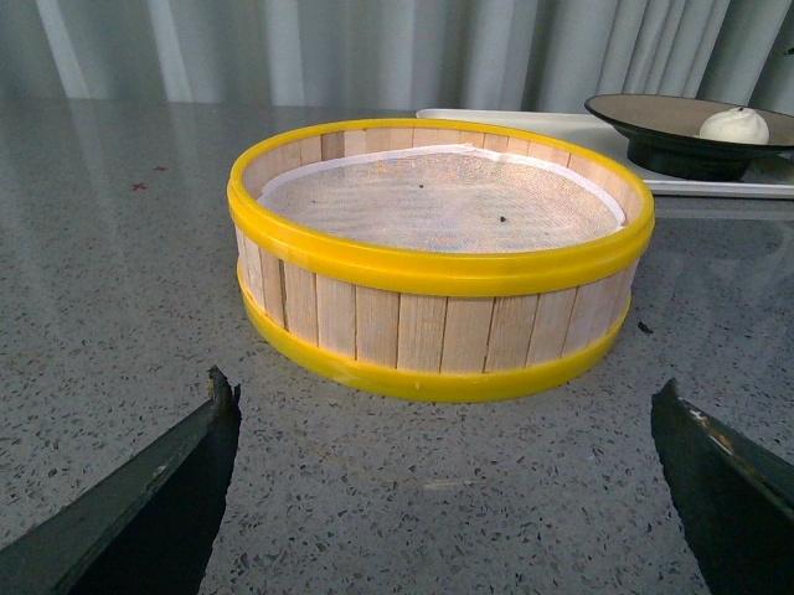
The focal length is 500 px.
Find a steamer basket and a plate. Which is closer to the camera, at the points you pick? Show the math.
Steamer basket: pixel (419, 325), depth ≈ 19.0 cm
Plate: pixel (699, 155), depth ≈ 44.3 cm
Comparison: 19.0 < 44.3
Closer: steamer basket
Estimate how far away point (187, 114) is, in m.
0.648
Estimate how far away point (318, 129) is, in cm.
32.9
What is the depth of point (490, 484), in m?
0.174
